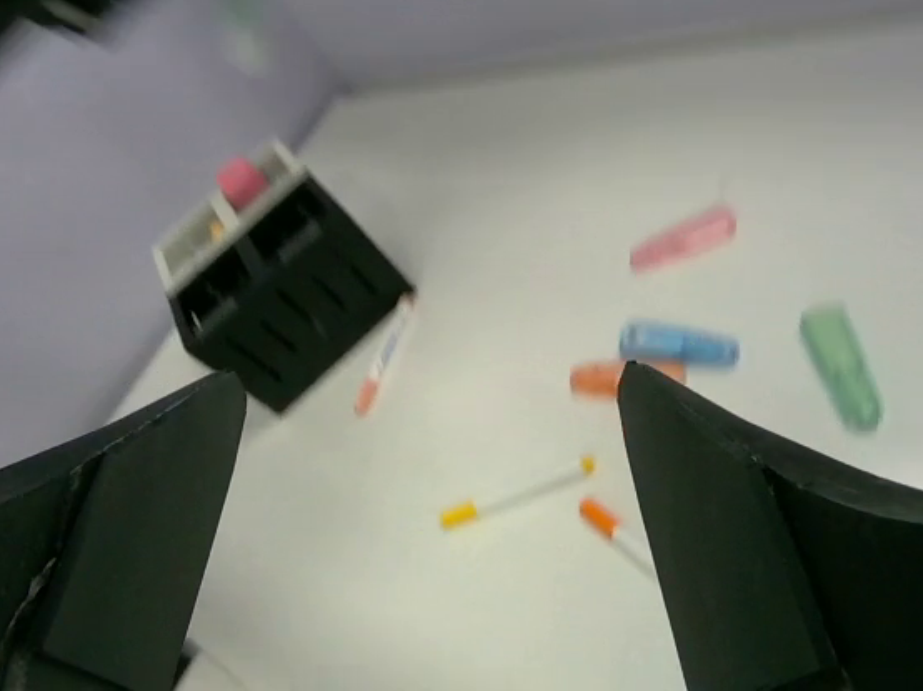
farther from viewpoint the orange marker at (592, 378) vs the pale green marker at (828, 337): the orange marker
the pale green marker at (828, 337) major axis length: 8.7 centimeters
dist the blue marker at (647, 340) to the pale green marker at (828, 337): 11.8 centimeters
